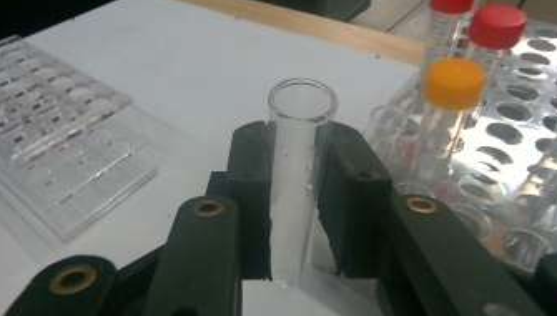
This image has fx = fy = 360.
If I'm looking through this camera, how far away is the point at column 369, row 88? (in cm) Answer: 35.7 centimetres
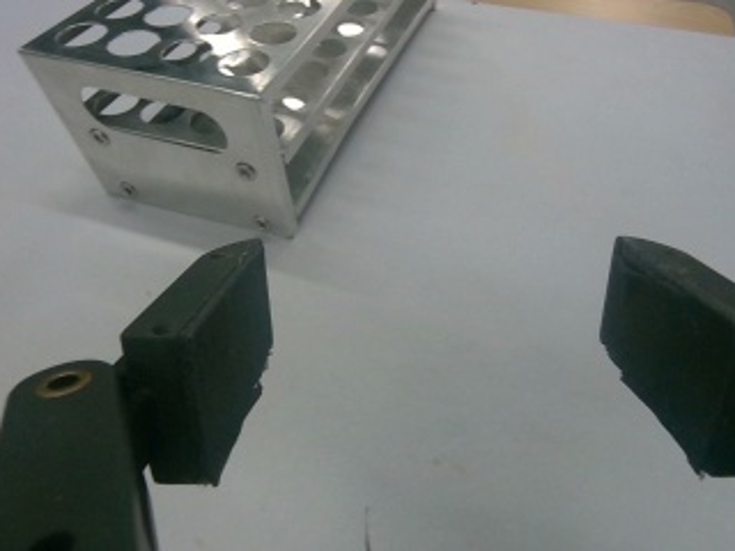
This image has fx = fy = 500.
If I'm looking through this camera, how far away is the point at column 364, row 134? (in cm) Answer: 27.5 centimetres
